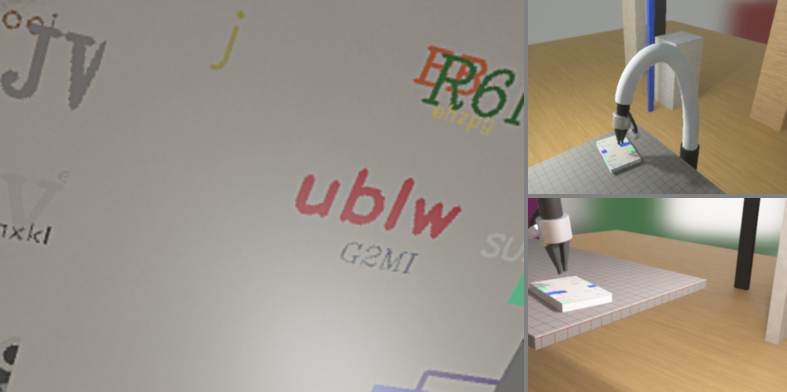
Point 231,142 is how far from the camera?

Approximately 5.7 in.

how far apart point 463,140 and the book at 152,160

The distance is about 1.9 in.

What's the distance to point 463,140 from the camera position?

Roughly 6.1 in from the viewpoint.

How far apart are point 231,142 and point 102,383 in real space, point to point?

About 1.9 in apart.

